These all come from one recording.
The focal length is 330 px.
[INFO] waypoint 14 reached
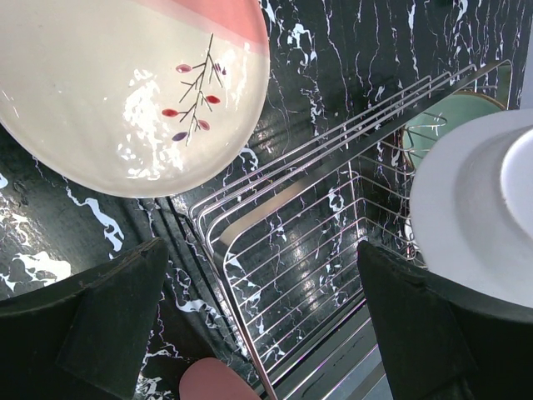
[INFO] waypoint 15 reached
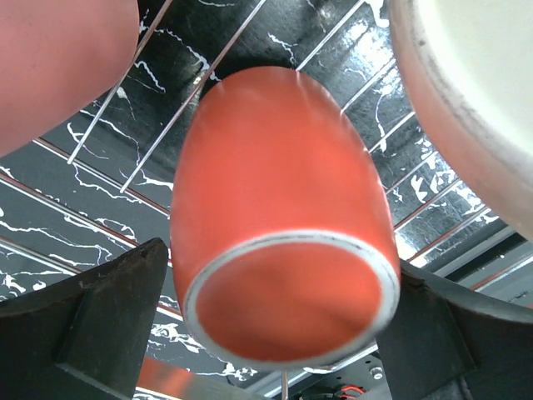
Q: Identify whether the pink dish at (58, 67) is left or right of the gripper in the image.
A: Measured against the claw, the pink dish at (58, 67) lies left.
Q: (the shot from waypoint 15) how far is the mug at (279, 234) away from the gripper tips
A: The gap between the jaw tips and the mug at (279, 234) is about 7.9 cm.
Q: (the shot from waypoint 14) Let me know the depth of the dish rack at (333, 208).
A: The estimated depth of the dish rack at (333, 208) from the camera is 42.6 cm.
